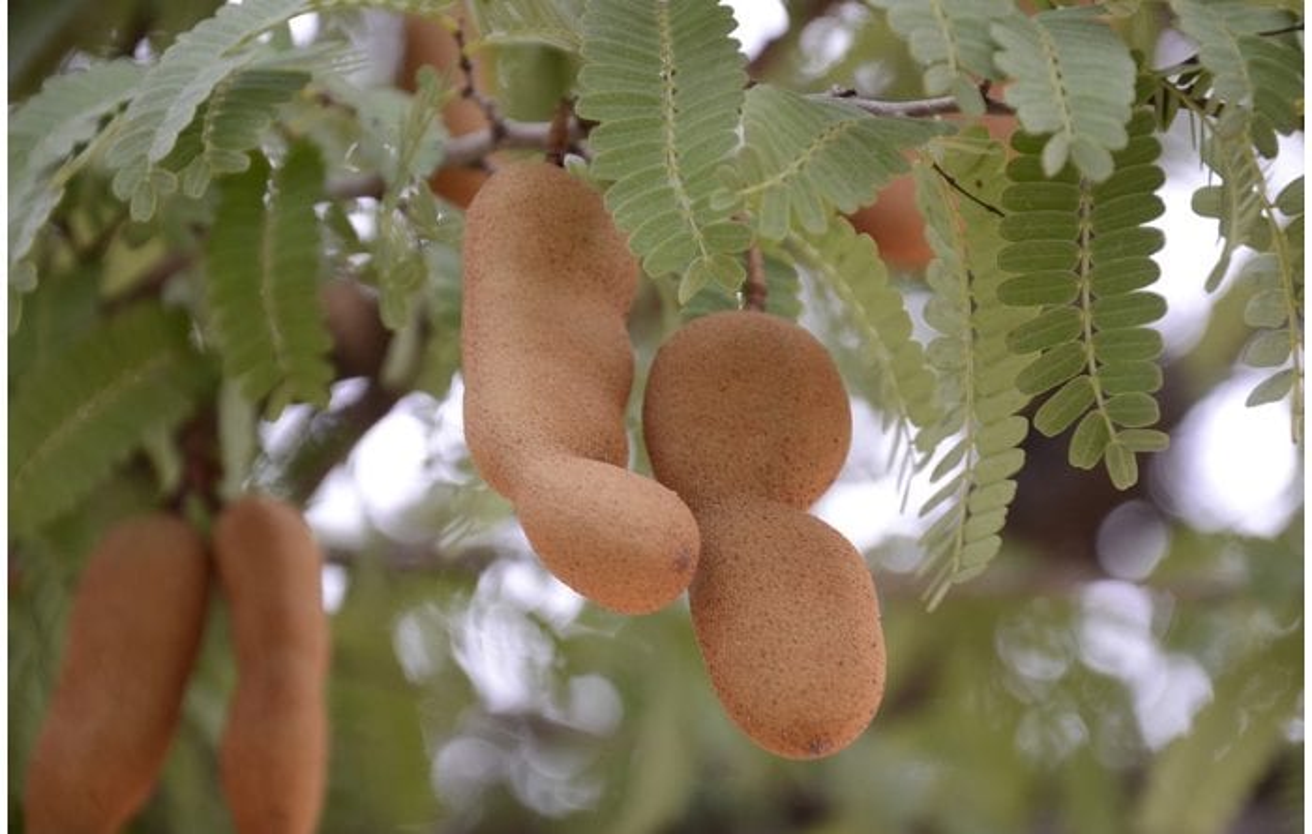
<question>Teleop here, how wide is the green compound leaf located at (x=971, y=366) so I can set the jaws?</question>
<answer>2.3 cm, roughly.</answer>
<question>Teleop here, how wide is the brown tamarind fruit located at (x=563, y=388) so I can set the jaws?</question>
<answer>Looks like 2.6 cm.</answer>
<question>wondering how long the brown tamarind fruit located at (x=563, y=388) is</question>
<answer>Probably 7.1 cm.</answer>
